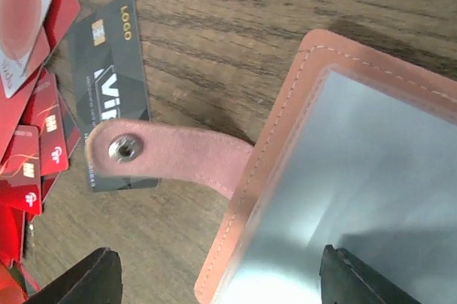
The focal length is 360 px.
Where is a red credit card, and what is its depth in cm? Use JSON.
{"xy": [43, 111], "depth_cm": 20.4}
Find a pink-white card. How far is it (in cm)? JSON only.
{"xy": [12, 0], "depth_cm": 21.2}
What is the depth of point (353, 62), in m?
0.093
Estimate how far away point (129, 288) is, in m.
0.168
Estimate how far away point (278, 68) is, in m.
0.113
